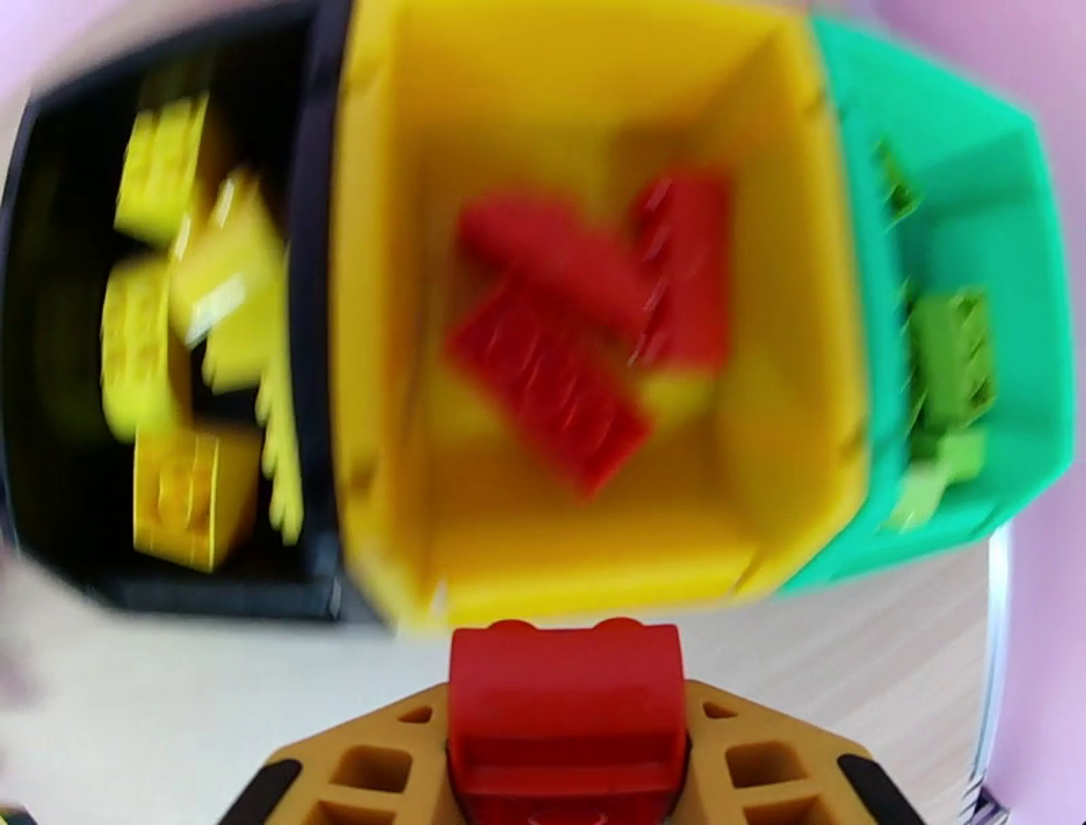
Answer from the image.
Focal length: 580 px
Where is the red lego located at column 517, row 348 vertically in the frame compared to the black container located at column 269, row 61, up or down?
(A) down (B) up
(A)
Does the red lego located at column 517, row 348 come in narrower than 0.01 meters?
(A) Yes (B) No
(B)
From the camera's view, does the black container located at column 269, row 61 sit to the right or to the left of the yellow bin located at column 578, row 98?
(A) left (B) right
(A)
